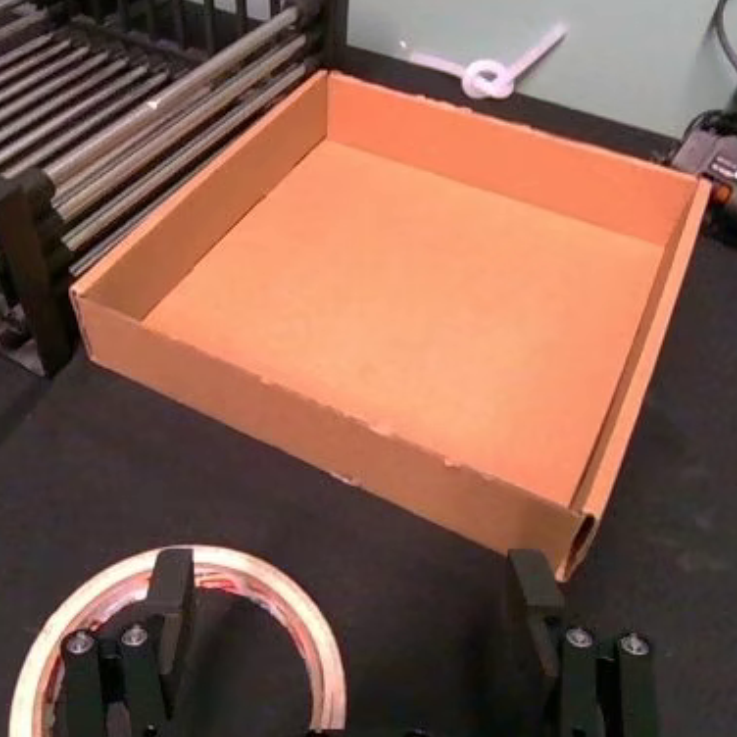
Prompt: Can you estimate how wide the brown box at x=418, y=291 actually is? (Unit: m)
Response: 0.199 metres, roughly.

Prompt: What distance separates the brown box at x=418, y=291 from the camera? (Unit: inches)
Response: I'd estimate 13.5 inches.

